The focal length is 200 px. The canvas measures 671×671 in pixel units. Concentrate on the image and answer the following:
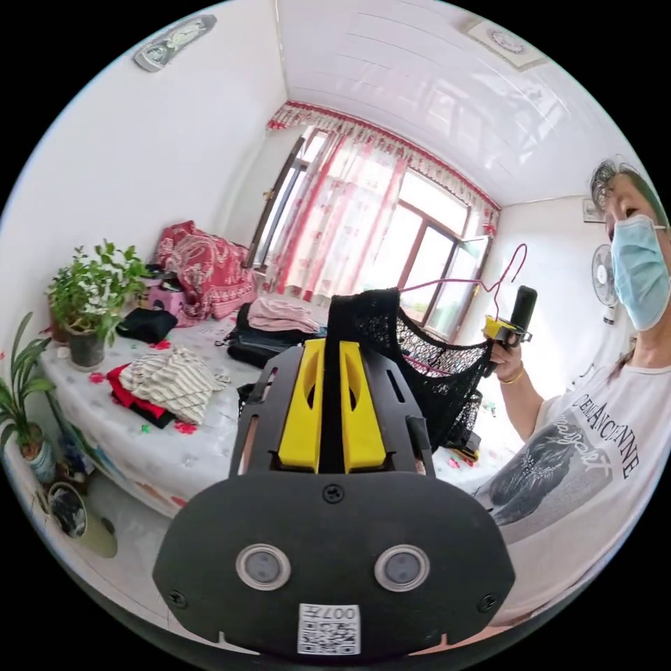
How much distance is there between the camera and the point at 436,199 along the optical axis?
220.1 cm

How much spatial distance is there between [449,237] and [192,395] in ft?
11.04

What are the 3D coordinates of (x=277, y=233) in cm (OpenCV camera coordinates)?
(-74.4, -134.3, 214.8)

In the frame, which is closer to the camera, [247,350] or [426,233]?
[247,350]

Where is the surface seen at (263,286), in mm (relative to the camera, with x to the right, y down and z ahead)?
(-847, -634, 2120)

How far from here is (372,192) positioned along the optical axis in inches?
77.23

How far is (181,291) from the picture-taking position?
1.08 metres

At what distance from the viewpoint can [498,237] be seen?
197.2cm

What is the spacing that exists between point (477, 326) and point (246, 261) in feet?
9.32

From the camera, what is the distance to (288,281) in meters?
2.18

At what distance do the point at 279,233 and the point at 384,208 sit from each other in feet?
4.36

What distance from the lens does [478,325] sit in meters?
2.15

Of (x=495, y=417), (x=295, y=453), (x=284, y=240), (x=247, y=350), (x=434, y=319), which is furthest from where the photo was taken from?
(x=434, y=319)

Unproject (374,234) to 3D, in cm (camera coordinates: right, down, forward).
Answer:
(45.2, -128.9, 213.3)

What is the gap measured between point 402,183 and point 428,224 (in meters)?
0.70

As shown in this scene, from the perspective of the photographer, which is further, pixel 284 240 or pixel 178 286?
pixel 284 240

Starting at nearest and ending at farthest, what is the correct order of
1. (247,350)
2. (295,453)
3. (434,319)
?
(295,453) < (247,350) < (434,319)

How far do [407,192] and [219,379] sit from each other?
9.894ft

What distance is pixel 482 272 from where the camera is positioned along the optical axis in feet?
6.46

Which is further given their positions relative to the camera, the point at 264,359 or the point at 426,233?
the point at 426,233

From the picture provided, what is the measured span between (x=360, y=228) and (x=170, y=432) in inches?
96.74

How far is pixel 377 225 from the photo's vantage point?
6.891 ft

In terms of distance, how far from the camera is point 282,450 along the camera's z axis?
62mm
